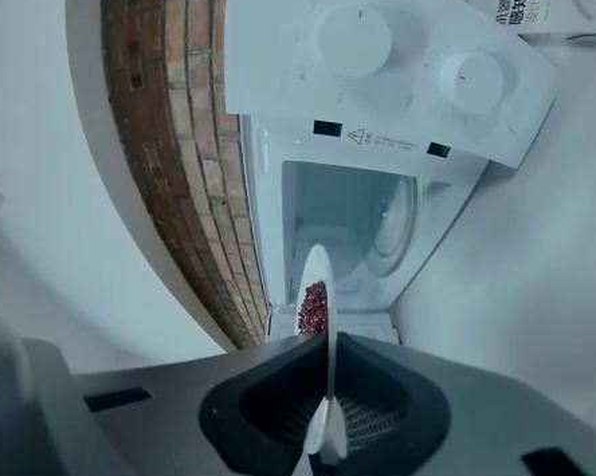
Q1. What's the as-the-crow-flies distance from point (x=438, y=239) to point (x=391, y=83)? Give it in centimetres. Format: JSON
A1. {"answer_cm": 20}

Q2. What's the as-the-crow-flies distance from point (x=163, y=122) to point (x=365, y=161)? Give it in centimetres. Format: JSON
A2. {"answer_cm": 51}

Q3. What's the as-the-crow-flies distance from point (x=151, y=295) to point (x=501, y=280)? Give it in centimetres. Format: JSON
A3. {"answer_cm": 101}

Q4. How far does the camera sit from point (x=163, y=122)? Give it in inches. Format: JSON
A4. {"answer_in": 16}

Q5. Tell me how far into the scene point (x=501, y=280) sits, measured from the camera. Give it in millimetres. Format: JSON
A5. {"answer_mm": 134}

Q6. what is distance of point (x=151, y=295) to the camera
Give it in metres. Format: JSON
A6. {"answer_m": 0.74}

